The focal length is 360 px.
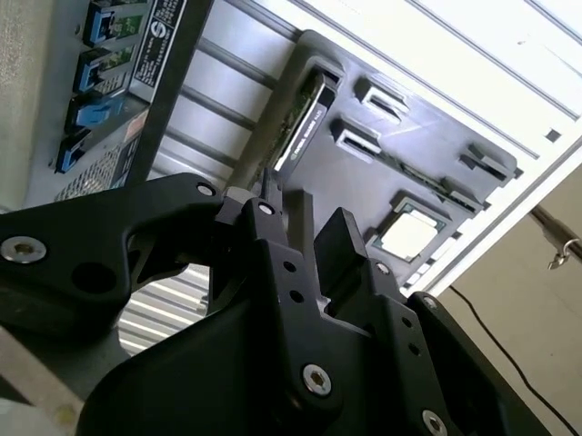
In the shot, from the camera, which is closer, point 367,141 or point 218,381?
point 218,381

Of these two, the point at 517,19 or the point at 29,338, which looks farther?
the point at 517,19

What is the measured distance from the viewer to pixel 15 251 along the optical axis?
6.2 cm

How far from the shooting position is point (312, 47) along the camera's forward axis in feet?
0.873

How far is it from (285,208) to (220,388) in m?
0.281

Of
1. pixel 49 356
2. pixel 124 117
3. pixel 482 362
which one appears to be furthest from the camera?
pixel 124 117

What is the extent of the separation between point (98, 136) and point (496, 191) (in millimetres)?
330

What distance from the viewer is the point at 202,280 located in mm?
402

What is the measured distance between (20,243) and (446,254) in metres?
0.378

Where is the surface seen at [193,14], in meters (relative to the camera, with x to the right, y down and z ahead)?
(-0.067, -0.140, 0.246)

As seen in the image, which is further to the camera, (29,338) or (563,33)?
(563,33)

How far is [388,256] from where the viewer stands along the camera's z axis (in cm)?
36.8

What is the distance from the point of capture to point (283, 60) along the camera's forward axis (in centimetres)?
27.6

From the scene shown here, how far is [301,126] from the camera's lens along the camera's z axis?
0.224m

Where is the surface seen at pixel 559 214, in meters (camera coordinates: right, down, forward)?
(0.993, -0.009, 1.311)

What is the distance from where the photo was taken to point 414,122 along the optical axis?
0.965 feet

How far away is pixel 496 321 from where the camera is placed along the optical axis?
163.5cm

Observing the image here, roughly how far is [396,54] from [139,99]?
0.653 feet

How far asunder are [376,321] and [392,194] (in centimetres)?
25.1

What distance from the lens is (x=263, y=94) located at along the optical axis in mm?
290

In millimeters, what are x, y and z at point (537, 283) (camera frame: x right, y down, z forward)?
(1056, 284, 1518)

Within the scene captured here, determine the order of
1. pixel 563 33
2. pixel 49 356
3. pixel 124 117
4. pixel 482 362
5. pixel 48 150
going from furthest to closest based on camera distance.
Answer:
pixel 563 33 > pixel 124 117 > pixel 48 150 > pixel 482 362 > pixel 49 356

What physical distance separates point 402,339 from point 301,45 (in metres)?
0.241
